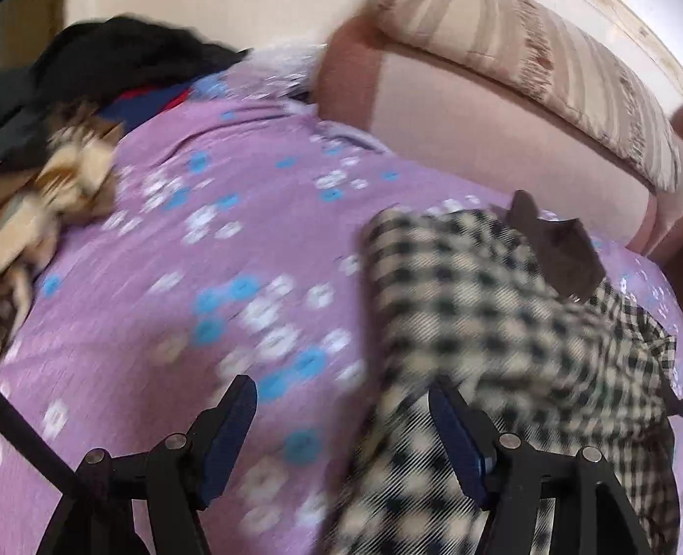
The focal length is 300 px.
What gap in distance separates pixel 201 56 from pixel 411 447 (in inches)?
26.71

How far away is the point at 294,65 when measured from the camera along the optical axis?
47.0 cm

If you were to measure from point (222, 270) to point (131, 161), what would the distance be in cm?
21.6

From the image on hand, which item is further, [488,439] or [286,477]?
[286,477]

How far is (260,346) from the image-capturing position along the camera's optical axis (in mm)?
196

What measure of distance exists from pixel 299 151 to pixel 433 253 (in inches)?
9.35

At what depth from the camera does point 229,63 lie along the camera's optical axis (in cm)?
48.0

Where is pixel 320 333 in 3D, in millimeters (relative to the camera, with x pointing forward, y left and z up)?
(211, 15, -40)

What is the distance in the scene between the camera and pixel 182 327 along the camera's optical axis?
7.57 inches

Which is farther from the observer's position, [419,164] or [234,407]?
[419,164]

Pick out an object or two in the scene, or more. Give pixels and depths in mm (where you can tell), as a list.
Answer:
- pink backrest (484,129): 411 mm
- striped bolster (533,70)
- purple flowered bedspread (173,286): 212 mm
- brown collar (562,253): 313 mm
- black-and-cream checked shirt (489,326): 214 mm

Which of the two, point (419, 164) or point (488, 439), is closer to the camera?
point (488, 439)

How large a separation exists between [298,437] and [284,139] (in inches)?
14.41

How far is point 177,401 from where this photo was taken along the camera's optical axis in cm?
15.8

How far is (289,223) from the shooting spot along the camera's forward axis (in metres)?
0.283

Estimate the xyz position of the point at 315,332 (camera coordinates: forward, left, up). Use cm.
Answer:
(21.1, 1.8, -3.9)

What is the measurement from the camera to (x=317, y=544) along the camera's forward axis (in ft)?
0.389

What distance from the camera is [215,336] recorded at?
193 millimetres
